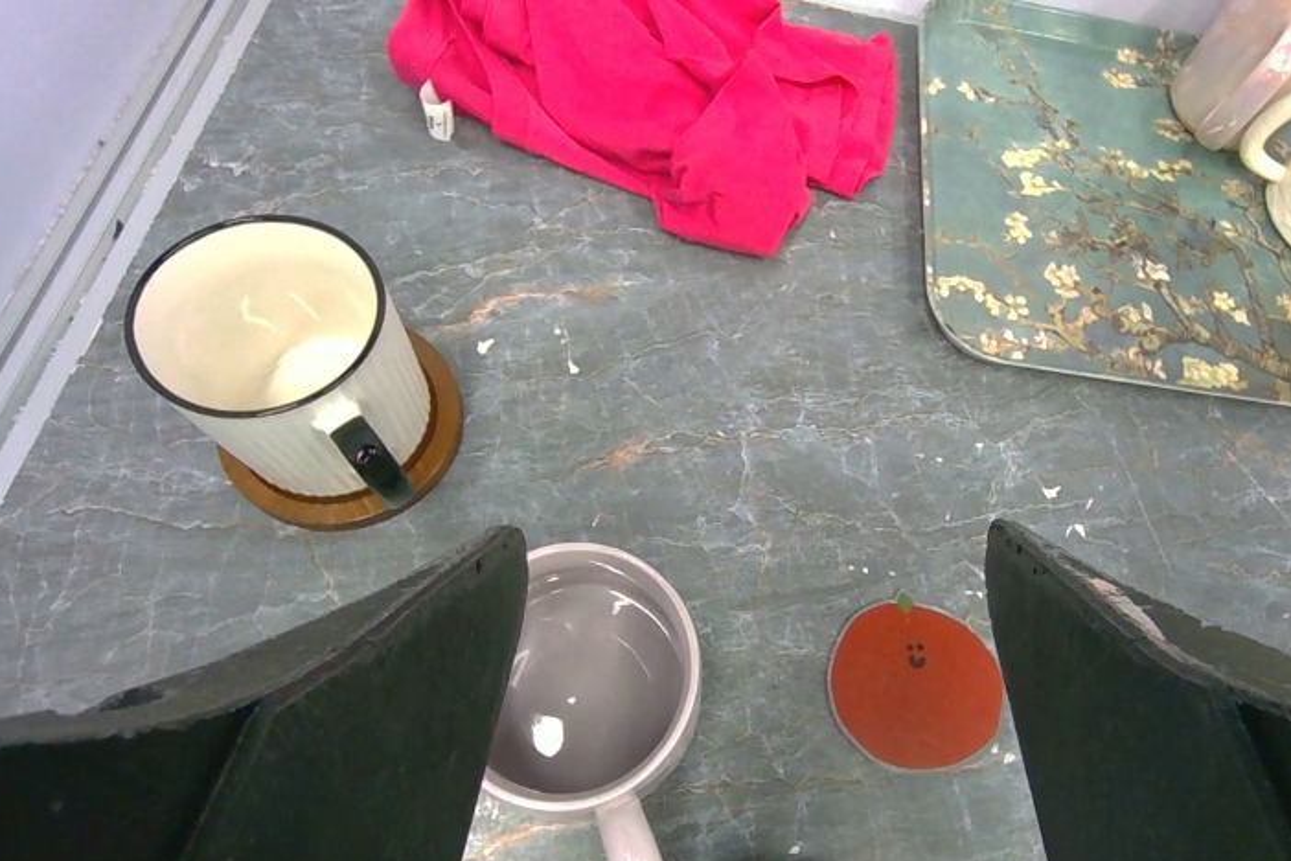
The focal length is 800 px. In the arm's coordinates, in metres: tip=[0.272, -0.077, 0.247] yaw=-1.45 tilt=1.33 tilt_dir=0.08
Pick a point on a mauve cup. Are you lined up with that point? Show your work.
Mauve cup: at (587, 670)
Where the gripper would land if it went straight down: (689, 675)
Offset right in the picture ~ -0.039 m
Offset up in the picture ~ 0.015 m
Picture right, in the arm's axes = (cos(yaw), sin(yaw)) = (cos(-1.45), sin(-1.45)) = (0.121, -0.993)
Picture up, in the arm's axes = (-sin(yaw), cos(yaw)) = (0.993, 0.121)
Move = offset right * picture right + offset up * picture up = -0.039 * (0.121, -0.993) + 0.015 * (0.993, 0.121) = (0.010, 0.041) m
Target = tip + move = (0.272, -0.077) + (0.010, 0.041) = (0.282, -0.036) m
Distance to move = sqrt(0.010**2 + 0.041**2) = 0.042 m
Lined up (within 0.02 m)? 0.042 >= 0.02, so no
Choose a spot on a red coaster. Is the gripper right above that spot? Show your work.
Red coaster: at (914, 685)
Where the gripper would land if it went straight down: (689, 675)
Offset right in the picture ~ 0.114 m
Offset up in the picture ~ 0.012 m
Picture right, in the arm's axes = (cos(yaw), sin(yaw)) = (cos(-1.45), sin(-1.45)) = (0.121, -0.993)
Picture up, in the arm's axes = (-sin(yaw), cos(yaw)) = (0.993, 0.121)
Move = offset right * picture right + offset up * picture up = 0.114 * (0.121, -0.993) + 0.012 * (0.993, 0.121) = (0.026, -0.112) m
Target = tip + move = (0.272, -0.077) + (0.026, -0.112) = (0.298, -0.189) m
Distance to move = sqrt(0.026**2 + (-0.112)**2) = 0.115 m
Lined up (within 0.02 m)? 0.115 >= 0.02, so no
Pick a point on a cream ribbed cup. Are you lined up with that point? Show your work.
Cream ribbed cup: at (284, 359)
Where the gripper would land if it went straight down: (689, 675)
Offset right in the picture ~ -0.187 m
Offset up in the picture ~ 0.145 m
Picture right, in the arm's axes = (cos(yaw), sin(yaw)) = (cos(-1.45), sin(-1.45)) = (0.121, -0.993)
Picture up, in the arm's axes = (-sin(yaw), cos(yaw)) = (0.993, 0.121)
Move = offset right * picture right + offset up * picture up = -0.187 * (0.121, -0.993) + 0.145 * (0.993, 0.121) = (0.121, 0.203) m
Target = tip + move = (0.272, -0.077) + (0.121, 0.203) = (0.393, 0.126) m
Distance to move = sqrt(0.121**2 + 0.203**2) = 0.236 m
Lined up (within 0.02 m)? 0.236 >= 0.02, so no
